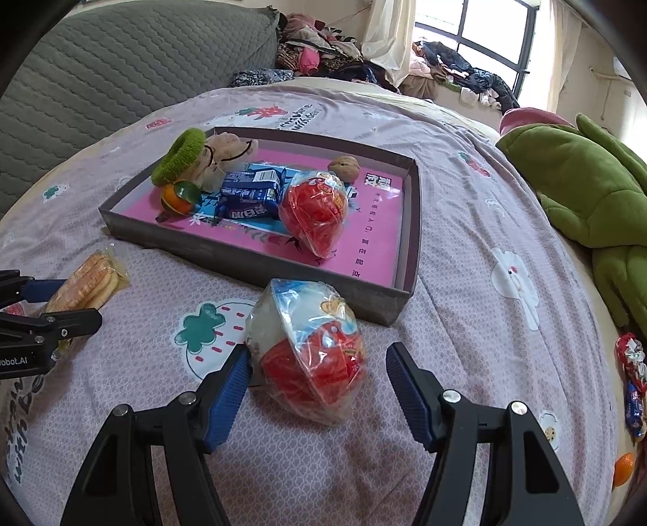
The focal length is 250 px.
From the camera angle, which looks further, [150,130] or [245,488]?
[150,130]

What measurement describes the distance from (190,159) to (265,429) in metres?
0.232

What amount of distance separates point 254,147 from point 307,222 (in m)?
0.142

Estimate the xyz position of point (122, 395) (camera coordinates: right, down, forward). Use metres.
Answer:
(-0.112, 0.063, 0.096)

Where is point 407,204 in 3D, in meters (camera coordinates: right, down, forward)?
(0.089, -0.081, 0.235)

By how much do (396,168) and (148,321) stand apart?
31.0 centimetres

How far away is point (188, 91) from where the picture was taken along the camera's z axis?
682mm

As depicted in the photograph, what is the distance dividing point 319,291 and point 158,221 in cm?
19.5

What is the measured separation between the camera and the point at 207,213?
21.0cm

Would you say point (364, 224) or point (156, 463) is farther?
point (364, 224)

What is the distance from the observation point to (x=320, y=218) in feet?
0.530

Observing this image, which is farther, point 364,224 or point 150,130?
point 150,130

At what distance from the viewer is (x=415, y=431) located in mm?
73

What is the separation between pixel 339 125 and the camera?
40.8 centimetres

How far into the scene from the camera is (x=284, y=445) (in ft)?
0.334

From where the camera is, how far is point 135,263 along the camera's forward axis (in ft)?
0.536

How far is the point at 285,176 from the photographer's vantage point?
0.245 meters

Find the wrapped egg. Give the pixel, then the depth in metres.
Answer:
(309,356), 0.090 metres
